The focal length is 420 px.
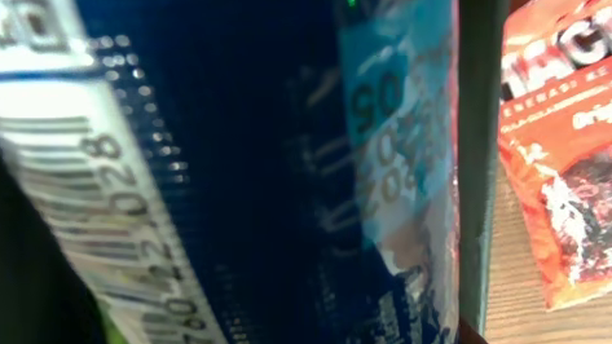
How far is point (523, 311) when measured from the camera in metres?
0.239

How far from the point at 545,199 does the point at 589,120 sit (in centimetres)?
4.0

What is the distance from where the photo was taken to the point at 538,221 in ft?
0.648

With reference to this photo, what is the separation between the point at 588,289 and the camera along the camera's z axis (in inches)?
8.15

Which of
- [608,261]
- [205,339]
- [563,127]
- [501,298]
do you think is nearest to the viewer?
[205,339]

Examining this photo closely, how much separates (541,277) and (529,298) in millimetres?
24

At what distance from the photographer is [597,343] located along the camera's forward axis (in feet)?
0.821

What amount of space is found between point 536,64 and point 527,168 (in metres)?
0.046

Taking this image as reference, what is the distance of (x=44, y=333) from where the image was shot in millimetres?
204

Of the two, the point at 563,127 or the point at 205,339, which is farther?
the point at 563,127

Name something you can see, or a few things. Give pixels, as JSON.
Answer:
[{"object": "blue packet", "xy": [246, 212]}]

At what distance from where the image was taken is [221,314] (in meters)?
0.052

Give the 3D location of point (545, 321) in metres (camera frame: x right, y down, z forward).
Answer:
(0.147, 0.092, 0.243)

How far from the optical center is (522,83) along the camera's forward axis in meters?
0.172

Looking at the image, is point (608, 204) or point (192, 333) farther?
point (608, 204)

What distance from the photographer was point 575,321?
9.59 inches

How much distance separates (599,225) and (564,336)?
0.331 ft

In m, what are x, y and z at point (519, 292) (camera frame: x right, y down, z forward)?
(0.125, 0.071, 0.234)
